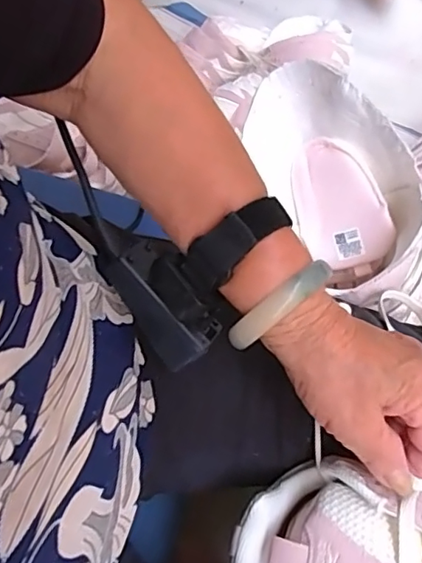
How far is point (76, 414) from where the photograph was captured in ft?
0.966

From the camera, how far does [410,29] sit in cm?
100.8

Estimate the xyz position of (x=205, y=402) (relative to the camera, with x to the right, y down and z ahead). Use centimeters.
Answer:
(0.1, 7.2, 35.9)

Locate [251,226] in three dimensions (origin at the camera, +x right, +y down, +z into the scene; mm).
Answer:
(22, -30, 267)

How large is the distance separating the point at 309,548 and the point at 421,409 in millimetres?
106

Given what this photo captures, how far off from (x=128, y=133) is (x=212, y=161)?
0.152ft

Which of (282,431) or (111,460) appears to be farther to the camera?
(282,431)

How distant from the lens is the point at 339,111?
1.395ft

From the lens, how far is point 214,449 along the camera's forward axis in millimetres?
378

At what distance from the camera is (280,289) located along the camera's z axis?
10.53 inches

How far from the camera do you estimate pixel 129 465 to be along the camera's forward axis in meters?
0.332

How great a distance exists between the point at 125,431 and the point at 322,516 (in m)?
0.122

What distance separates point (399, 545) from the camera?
11.92 inches

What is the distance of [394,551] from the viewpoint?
0.304m

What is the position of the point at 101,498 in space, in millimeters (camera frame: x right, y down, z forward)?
(-52, 106, 306)

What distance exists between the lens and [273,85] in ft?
1.484

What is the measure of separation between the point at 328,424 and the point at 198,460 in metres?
0.135

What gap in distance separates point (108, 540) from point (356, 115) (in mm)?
337

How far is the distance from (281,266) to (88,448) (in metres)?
0.133
